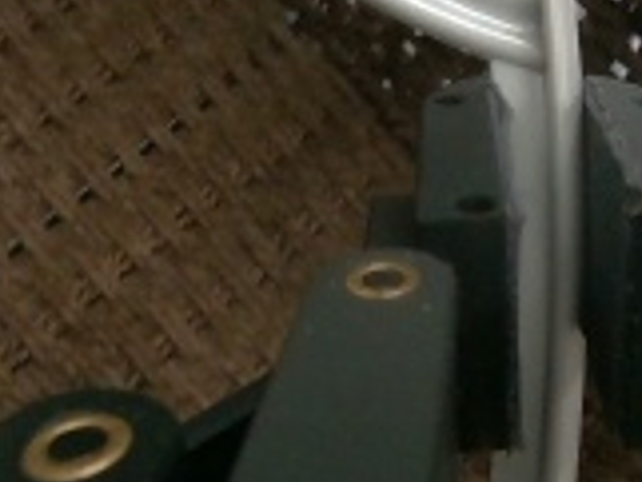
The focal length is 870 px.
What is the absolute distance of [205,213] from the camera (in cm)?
26.1

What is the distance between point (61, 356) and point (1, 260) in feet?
0.102

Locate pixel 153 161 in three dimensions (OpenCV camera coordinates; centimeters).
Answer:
(-4.7, -2.3, 26.6)

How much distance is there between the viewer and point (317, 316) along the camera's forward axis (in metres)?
0.074

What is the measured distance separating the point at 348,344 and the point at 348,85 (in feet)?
0.720

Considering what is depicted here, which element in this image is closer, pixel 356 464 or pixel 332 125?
pixel 356 464

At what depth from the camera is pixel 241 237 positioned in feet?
0.853

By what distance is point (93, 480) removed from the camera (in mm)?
65

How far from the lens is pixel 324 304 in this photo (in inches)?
2.99

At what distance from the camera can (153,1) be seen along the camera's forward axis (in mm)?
285

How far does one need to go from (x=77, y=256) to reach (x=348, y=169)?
81 mm

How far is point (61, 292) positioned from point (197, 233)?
0.127 ft

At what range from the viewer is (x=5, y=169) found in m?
0.259

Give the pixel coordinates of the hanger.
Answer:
[536, 157]

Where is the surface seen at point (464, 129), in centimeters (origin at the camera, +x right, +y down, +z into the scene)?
(1.7, -1.3, 10.2)

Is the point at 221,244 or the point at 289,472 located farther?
the point at 221,244

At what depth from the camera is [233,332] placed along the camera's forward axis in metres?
0.250
